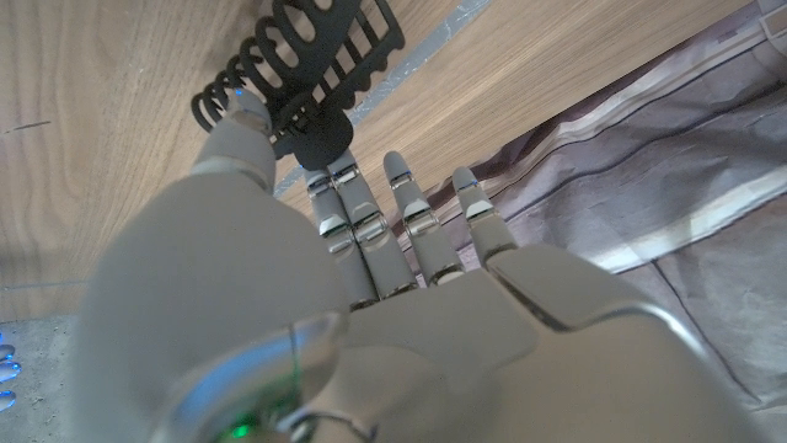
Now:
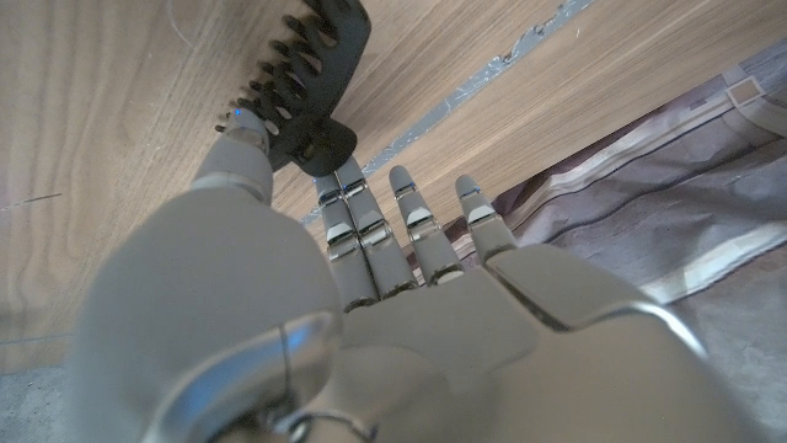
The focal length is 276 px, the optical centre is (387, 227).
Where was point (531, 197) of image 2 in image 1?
[538, 147]
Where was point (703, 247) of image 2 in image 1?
[714, 193]
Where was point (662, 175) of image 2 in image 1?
[678, 118]
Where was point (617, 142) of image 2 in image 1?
[634, 83]
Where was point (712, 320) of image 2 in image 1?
[714, 267]
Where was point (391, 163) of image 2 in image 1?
[389, 100]
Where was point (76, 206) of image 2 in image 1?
[67, 136]
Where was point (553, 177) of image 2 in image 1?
[562, 125]
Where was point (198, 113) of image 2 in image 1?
[178, 28]
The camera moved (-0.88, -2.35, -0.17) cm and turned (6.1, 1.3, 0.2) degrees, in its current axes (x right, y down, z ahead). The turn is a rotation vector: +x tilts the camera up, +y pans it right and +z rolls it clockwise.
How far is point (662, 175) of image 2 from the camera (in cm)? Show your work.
In image 1: (678, 118)
Lens distortion: small, but non-square pixels can throw off triangulation
Depth by eye ~ 35.1 cm
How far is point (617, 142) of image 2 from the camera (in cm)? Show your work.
In image 1: (634, 83)
Lens distortion: small, but non-square pixels can throw off triangulation
Depth by eye ~ 38.4 cm
